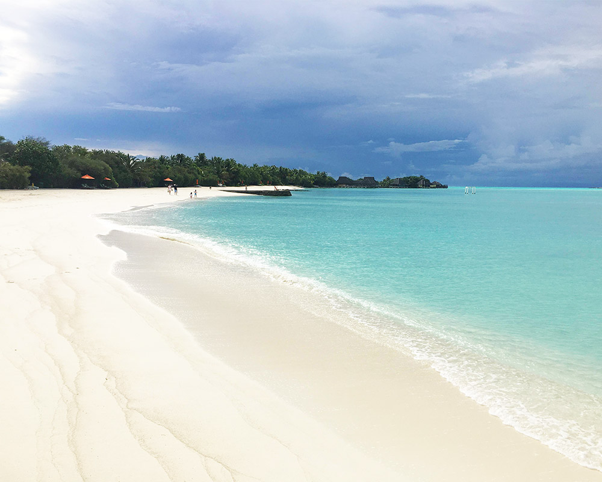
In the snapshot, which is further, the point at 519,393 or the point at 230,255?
the point at 230,255

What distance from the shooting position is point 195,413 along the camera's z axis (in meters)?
4.00

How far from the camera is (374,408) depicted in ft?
14.4

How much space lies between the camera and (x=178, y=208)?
4353 cm

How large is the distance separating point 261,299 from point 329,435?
529 centimetres

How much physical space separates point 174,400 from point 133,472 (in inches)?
45.7

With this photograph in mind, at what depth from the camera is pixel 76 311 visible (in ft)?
22.9

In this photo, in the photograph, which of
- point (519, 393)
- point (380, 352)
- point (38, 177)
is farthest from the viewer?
point (38, 177)

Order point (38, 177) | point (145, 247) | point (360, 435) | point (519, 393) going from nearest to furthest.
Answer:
point (360, 435) < point (519, 393) < point (145, 247) < point (38, 177)

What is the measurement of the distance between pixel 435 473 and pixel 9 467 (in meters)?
3.17

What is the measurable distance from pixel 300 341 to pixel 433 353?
1962 mm

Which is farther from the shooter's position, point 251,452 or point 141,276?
point 141,276

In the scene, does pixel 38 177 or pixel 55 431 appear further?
pixel 38 177

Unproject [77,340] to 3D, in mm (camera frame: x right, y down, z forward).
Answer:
(-2943, 1311, 5629)

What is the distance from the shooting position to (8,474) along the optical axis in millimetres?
2986

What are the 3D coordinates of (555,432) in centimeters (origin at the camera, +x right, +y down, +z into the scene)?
(244, 184, 411)

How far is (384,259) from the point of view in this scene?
1620cm

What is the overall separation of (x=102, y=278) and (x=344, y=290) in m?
5.64

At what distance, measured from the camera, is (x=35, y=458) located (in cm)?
315

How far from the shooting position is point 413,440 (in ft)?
12.5

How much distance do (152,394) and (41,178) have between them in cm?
7139

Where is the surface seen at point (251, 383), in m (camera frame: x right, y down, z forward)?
(-0.56, 1.61, 4.84)

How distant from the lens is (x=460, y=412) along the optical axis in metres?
4.41
